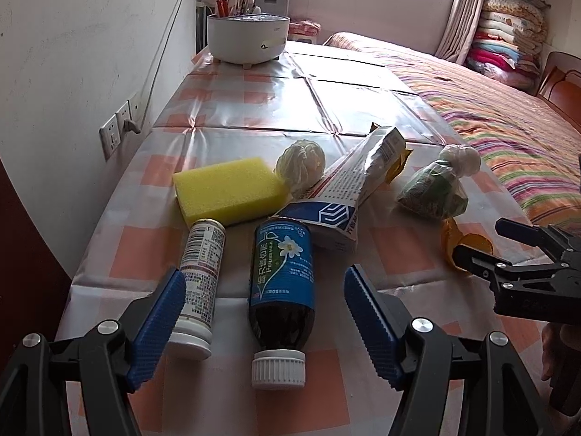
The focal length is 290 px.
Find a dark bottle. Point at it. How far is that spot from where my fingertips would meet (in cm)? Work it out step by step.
Where the fingertips would meet: at (264, 270), depth: about 13.1 cm
Dark bottle: at (281, 279), depth: about 16.3 cm
Ahead = object depth - fingertip depth = 16.3 - 13.1 = 3.2 cm
Right of the fingertips: about 1.0 cm
Down from the fingertips: about 1.4 cm
Straight-line distance = sqrt(ahead^2 + right^2 + down^2) = sqrt(3.2^2 + 1.0^2 + 1.4^2) = 3.6 cm
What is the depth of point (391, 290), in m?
0.208
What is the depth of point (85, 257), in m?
0.203
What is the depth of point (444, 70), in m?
0.964
